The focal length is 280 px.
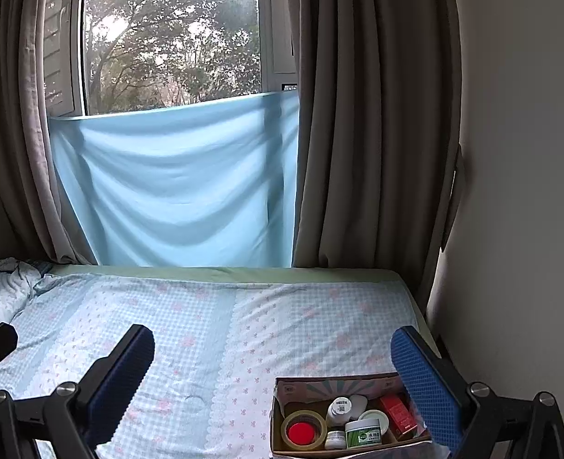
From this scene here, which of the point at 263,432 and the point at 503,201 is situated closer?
the point at 263,432

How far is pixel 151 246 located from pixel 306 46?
3.771 ft

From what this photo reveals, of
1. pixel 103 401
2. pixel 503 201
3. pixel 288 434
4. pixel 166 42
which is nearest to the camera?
pixel 103 401

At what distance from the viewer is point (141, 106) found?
3.556ft

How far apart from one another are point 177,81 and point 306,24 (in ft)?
2.06

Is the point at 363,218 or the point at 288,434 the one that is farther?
the point at 363,218

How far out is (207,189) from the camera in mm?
1218

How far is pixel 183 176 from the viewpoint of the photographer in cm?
119.0

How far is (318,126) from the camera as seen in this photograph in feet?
2.76

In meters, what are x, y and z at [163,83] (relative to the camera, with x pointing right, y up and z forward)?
(-0.506, 0.646, 1.038)

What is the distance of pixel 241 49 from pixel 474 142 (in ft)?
3.04

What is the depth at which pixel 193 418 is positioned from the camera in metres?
0.55

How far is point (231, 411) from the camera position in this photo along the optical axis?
580mm

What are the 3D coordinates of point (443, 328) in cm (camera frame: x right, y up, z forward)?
(65.7, -38.7, 96.3)

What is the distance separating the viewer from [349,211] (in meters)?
1.00

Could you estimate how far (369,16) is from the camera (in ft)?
2.07

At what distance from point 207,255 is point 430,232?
1013mm
